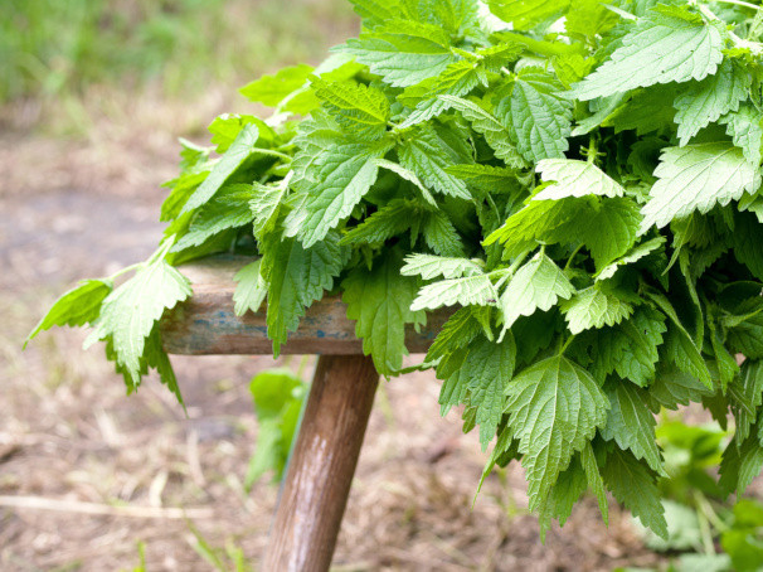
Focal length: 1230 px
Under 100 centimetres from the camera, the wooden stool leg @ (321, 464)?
yes
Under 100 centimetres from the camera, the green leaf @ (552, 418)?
yes
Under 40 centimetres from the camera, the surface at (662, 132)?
no
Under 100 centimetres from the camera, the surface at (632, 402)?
yes
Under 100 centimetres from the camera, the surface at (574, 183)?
yes
